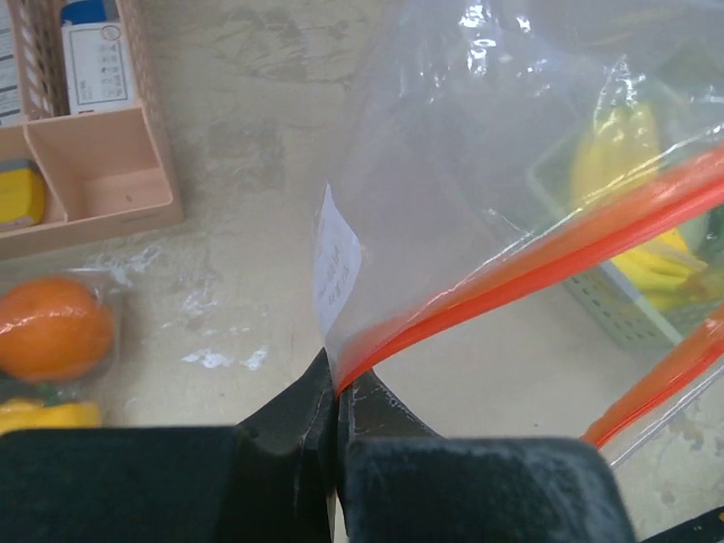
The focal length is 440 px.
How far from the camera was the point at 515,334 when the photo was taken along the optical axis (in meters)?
0.43

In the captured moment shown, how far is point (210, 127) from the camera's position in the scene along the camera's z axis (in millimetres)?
439

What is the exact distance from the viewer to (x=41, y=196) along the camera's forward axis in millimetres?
354

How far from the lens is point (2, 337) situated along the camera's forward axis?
0.29 meters

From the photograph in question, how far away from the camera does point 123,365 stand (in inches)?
14.38

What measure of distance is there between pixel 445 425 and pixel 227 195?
0.29m

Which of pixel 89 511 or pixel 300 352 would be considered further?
pixel 300 352

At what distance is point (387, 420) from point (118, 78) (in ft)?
1.43

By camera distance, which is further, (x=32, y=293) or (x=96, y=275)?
(x=96, y=275)

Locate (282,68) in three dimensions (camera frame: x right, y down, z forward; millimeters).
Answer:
(-92, -223, 471)

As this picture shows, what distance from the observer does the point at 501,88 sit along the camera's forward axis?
0.51m

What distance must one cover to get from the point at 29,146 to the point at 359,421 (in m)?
0.36

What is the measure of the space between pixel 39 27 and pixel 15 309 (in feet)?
0.88

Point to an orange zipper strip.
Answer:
(531, 266)

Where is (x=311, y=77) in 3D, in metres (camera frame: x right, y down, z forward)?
(-0.061, -0.214, 0.474)

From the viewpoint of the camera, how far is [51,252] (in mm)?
381

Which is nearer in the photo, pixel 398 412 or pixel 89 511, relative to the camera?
pixel 89 511

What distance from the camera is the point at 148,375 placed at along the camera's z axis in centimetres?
36.6
